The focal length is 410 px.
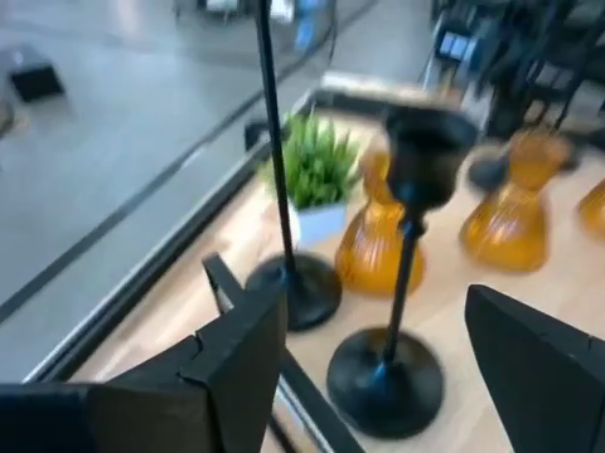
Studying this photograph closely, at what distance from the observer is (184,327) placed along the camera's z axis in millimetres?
469

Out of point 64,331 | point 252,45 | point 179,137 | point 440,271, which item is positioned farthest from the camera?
point 252,45

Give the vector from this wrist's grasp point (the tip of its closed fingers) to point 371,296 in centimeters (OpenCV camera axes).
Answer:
(3.0, 3.1, 18.9)

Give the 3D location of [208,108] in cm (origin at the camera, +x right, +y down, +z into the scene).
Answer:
(-63.5, -80.9, 288.1)

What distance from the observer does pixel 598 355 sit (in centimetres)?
6.3

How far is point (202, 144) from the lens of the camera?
2545mm

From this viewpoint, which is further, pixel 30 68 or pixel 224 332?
pixel 30 68

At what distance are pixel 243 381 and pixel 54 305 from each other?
1887mm

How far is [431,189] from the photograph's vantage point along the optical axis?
0.517 feet

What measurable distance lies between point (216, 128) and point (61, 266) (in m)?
1.244

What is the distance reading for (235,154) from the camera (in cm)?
245.2

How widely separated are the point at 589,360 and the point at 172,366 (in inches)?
2.61

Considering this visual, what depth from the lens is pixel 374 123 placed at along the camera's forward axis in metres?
0.801

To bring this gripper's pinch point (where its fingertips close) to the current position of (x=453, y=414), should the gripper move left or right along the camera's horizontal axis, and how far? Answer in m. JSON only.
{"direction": "right", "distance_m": 0.068}

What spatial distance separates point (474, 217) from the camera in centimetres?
32.6

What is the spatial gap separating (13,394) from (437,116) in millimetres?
157

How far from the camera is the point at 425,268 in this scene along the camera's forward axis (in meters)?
0.318

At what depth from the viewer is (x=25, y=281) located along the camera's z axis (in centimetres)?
179.1

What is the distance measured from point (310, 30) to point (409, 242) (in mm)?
4040

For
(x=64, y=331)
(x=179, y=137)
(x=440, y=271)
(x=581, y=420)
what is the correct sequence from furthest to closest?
(x=179, y=137) → (x=64, y=331) → (x=440, y=271) → (x=581, y=420)

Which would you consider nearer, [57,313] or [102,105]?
[57,313]

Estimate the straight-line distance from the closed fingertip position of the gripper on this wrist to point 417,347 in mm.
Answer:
167

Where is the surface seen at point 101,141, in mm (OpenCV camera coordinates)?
(-1222, -521, 2619)

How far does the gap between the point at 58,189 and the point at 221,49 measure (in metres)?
2.069

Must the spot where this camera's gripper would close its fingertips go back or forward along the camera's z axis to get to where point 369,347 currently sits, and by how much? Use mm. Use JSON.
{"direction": "forward", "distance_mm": 152}

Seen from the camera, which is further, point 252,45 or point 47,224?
point 252,45

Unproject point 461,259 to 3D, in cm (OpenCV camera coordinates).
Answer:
(13.0, 2.7, 32.1)
